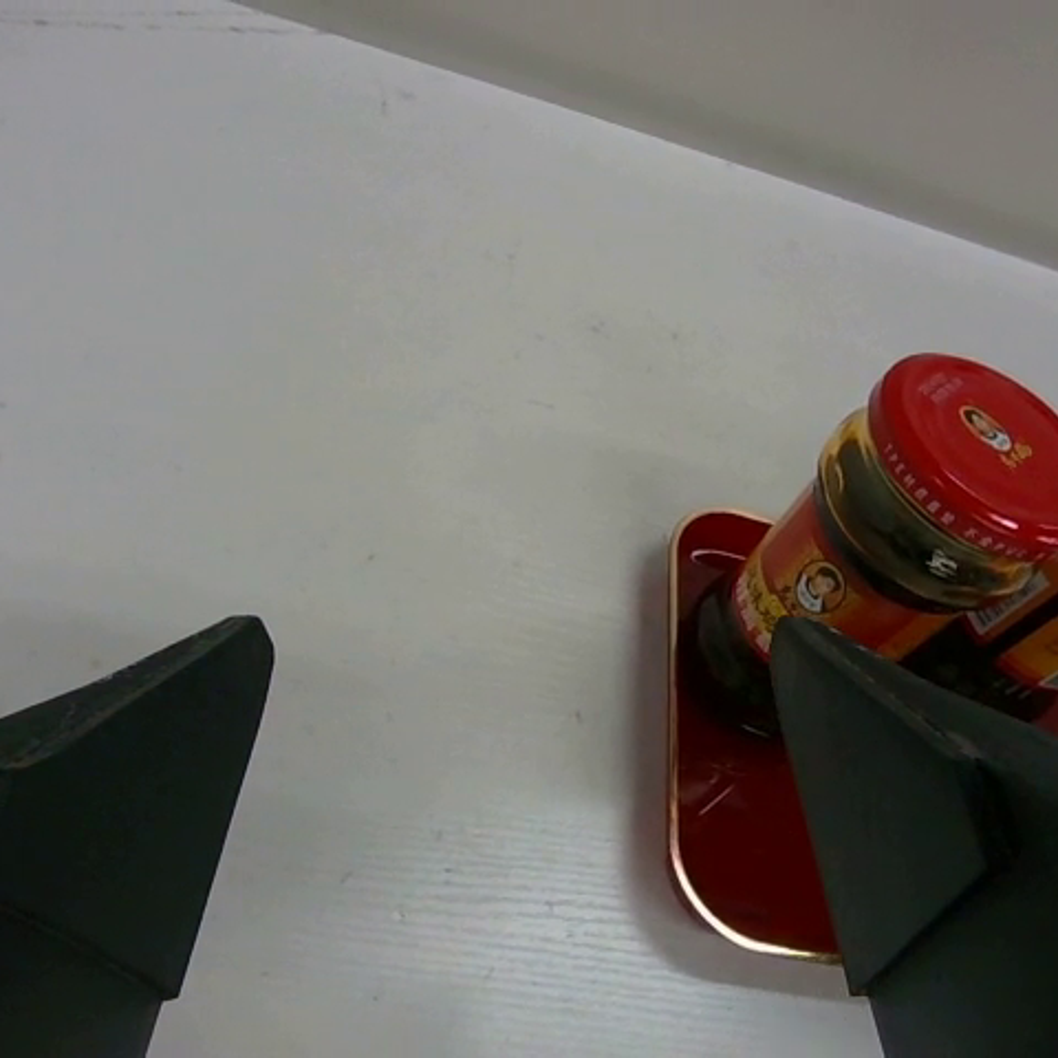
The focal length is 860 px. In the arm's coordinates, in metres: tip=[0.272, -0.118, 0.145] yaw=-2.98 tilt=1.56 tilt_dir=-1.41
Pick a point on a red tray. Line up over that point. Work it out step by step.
Red tray: pixel (739, 838)
Going straight down, the gripper lands at: (382, 871)
Gap right in the image ≈ 0.113 m
Gap up in the image ≈ 0.019 m
Image right, in the arm's axes = (cos(yaw), sin(yaw)) = (cos(-2.98), sin(-2.98)) = (-0.987, -0.161)
Image up, in the arm's axes = (-sin(yaw), cos(yaw)) = (0.161, -0.987)
Move = gap right · image right + gap up · image up = 0.113 · (-0.987, -0.161) + 0.019 · (0.161, -0.987) = (-0.108, -0.037) m
New position = tip + move = (0.272, -0.118) + (-0.108, -0.037) = (0.164, -0.155) m
Length of the move = √((-0.108)² + (-0.037)²) = 0.114 m
Already lined up (within 0.02 m)? 0.114 ≥ 0.02, so no
